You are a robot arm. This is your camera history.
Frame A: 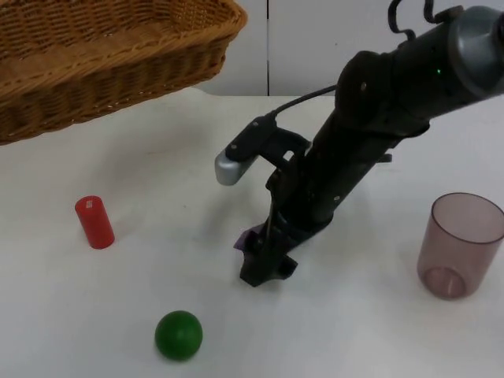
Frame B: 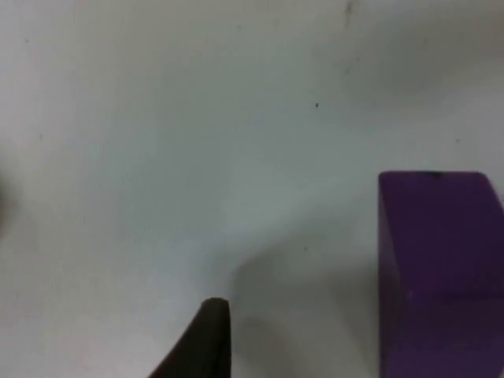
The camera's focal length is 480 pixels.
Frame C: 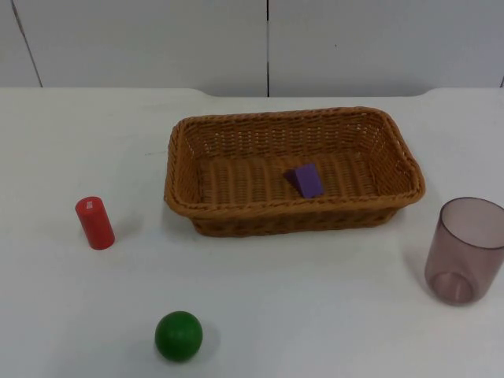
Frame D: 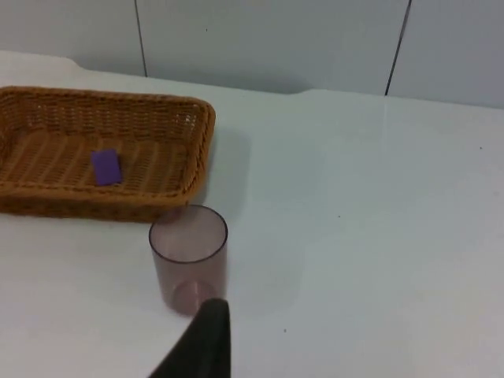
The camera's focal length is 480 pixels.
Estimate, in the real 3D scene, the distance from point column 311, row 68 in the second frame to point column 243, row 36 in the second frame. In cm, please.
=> It's about 2.1 cm.
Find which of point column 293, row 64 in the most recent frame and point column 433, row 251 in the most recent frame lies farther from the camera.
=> That's point column 293, row 64 in the most recent frame.
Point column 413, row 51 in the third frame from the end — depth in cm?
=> I'd say 13.3 cm.
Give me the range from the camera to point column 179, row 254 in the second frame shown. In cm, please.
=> Point column 179, row 254 in the second frame shown sits about 13.1 cm away.
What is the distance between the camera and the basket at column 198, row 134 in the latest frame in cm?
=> 59.9 cm or so.
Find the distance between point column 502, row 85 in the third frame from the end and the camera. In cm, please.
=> Close to 13.2 cm.
